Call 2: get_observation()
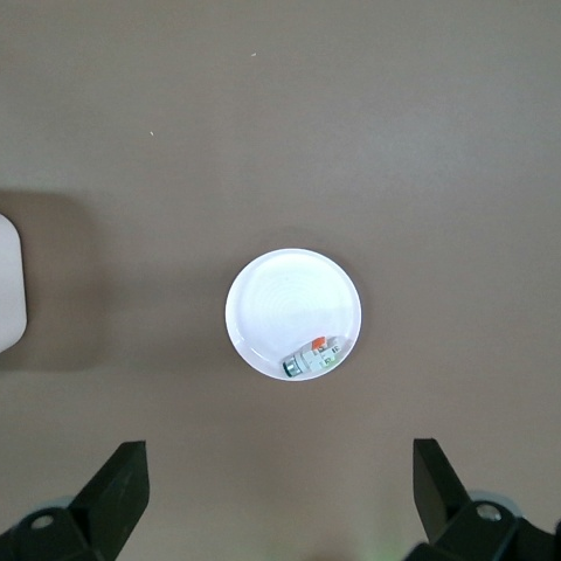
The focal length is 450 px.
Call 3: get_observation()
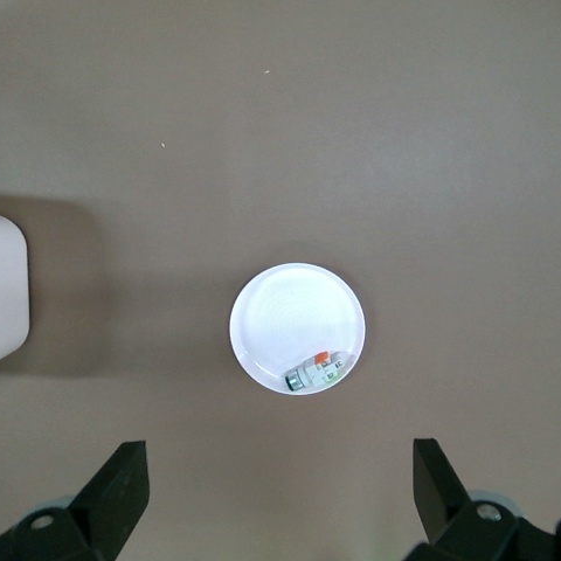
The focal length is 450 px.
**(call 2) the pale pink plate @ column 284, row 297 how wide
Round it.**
19 cm

